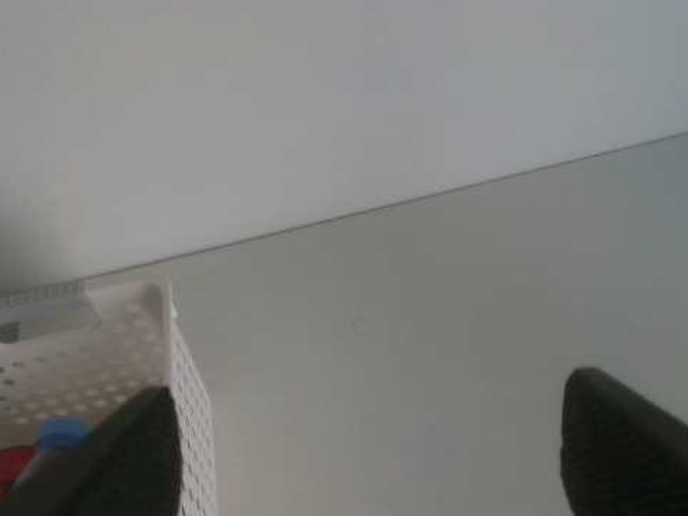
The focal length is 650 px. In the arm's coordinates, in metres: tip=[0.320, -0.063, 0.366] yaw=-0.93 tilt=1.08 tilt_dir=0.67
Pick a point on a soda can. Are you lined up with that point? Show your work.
Soda can: pixel (3, 469)
Where the gripper would land if lowered straight down: below the image
Gap right in the image ≈ -0.258 m
Gap up in the image ≈ 0.129 m
Image right, in the arm's axes = (cos(yaw), sin(yaw)) = (cos(-0.93), sin(-0.93)) = (0.598, -0.802)
Image up, in the arm's axes = (-sin(yaw), cos(yaw)) = (0.802, 0.598)
Move = gap right × image right + gap up × image up = -0.258 × (0.598, -0.802) + 0.129 × (0.802, 0.598) = (-0.051, 0.284) m
Goal = tip + move = (0.320, -0.063) + (-0.051, 0.284) = (0.269, 0.221) m
Length of the move = √((-0.051)² + 0.284²) = 0.289 m
Lined up (within 0.02 m)? 0.289 ≥ 0.02, so no
